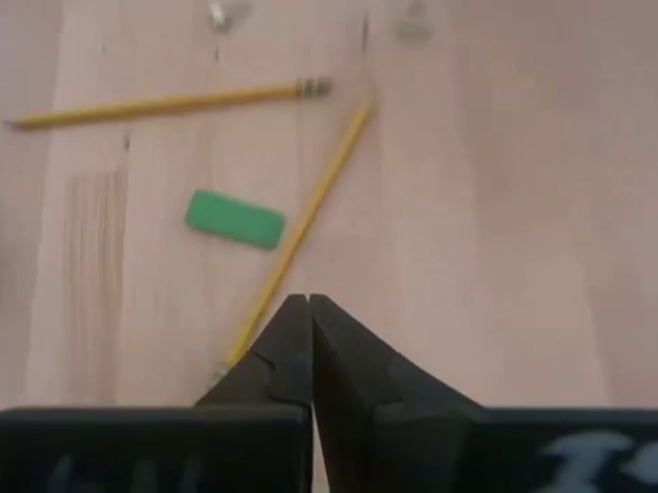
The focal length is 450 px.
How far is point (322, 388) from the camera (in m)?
0.09
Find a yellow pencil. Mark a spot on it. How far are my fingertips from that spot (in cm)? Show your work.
Where the fingertips would meet: pixel (313, 318), depth ~ 10.9 cm
Yellow pencil: pixel (309, 88), depth ~ 25.2 cm
Forward = object depth - fingertip depth = 25.2 - 10.9 = 14.3 cm
Right of the fingertips ~ 1.1 cm
Down from the fingertips ~ -10.6 cm
Distance = sqrt(forward**2 + right**2 + down**2) = sqrt(14.3**2 + 1.1**2 + (-10.6)**2) = 17.8 cm
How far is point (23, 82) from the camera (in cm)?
26.6
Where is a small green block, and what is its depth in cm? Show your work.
Location: (230, 218)
Edge pixels: (190, 205), (280, 234)
Size in pixels = sqrt((280 - 190)**2 + (234 - 205)**2) = 95 px
Physical size ~ 5.0 cm
Depth = focal length * physical size / size in pixels = 450 * 5.0 / 95 = 23.7 cm
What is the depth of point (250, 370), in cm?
6.7
